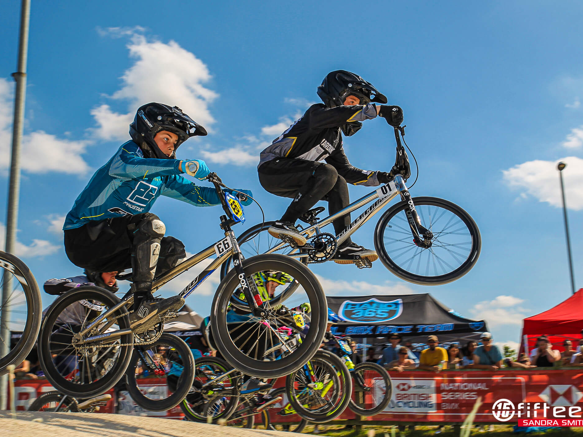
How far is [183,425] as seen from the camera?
5.39 m

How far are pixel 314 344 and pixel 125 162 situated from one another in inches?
100.0

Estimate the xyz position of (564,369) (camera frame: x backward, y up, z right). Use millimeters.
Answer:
(-9309, -2674, 4818)

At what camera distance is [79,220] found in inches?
211

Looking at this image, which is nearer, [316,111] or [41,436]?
[41,436]

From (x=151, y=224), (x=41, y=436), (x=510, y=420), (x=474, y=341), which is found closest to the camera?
(x=41, y=436)

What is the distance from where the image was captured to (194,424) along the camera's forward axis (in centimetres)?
548

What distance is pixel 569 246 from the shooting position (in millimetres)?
18942

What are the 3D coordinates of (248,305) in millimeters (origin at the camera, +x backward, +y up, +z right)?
(-4520, -738, -364)

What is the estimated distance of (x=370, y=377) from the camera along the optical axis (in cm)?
872

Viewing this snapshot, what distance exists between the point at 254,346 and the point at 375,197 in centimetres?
226

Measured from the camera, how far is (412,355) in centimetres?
1069

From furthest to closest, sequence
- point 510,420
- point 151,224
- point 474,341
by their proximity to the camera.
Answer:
point 474,341 > point 510,420 > point 151,224

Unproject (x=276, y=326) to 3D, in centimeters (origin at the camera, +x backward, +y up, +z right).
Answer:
(-447, -91, -12)

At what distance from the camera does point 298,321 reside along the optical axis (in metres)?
5.48

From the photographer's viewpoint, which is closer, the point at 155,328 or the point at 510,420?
the point at 155,328

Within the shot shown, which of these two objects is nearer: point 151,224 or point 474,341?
point 151,224

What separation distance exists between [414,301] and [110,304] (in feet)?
30.7

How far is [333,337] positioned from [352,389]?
3.43 feet

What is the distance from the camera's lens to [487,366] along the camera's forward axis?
9619mm

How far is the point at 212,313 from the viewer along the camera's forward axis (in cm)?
450

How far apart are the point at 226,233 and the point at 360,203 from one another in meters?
1.65

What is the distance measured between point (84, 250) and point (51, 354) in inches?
42.8
